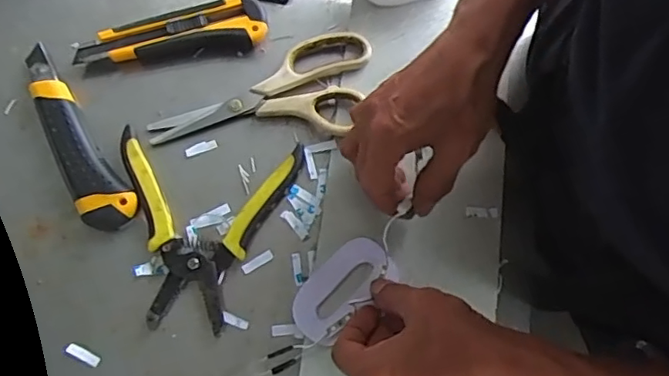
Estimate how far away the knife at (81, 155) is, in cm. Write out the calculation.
Edges: (26, 57), (129, 221)
Actual size across the view ≈ 15.3 cm
Size in pixels = sqrt((129 - 26)^2 + (221 - 57)^2) = 194 px
Focal length ≈ 580 px
Distance from the camera = focal length * actual size / size in pixels = 580 * 15.3 / 194 = 45.7 cm
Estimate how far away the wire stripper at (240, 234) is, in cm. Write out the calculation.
Edges: (302, 145), (151, 329)
Actual size across the view ≈ 18.1 cm
Size in pixels = sqrt((302 - 151)^2 + (329 - 145)^2) = 238 px
Distance from the camera = focal length * actual size / size in pixels = 580 * 18.1 / 238 = 44.1 cm
